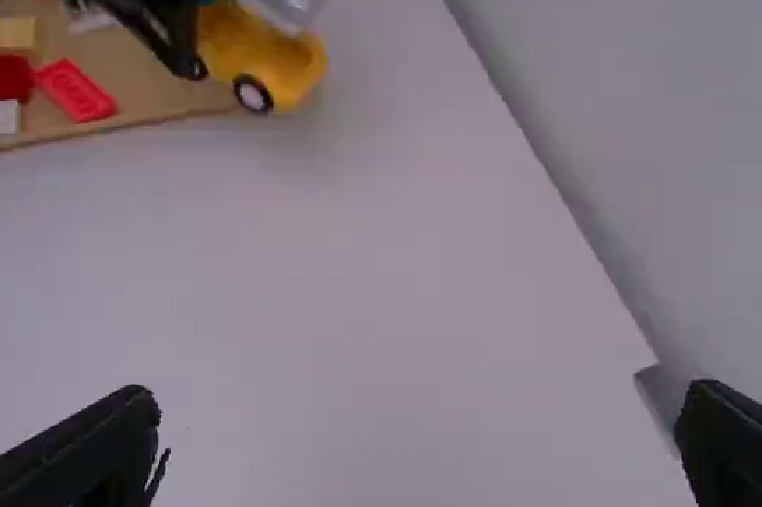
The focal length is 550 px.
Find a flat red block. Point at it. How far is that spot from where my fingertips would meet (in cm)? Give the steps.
Where the fingertips would meet: pixel (422, 414), depth ≈ 9.5 cm
Flat red block: pixel (74, 91), depth ≈ 43.2 cm
Forward = object depth − fingertip depth = 43.2 − 9.5 = 33.7 cm
Right of the fingertips ≈ -27.4 cm
Down from the fingertips ≈ -13.2 cm
Straight-line distance = √(forward² + right² + down²) = √(33.7² + (-27.4)² + (-13.2)²) = 45.4 cm
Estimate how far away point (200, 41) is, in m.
0.385
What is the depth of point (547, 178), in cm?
50.7
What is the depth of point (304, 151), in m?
0.465
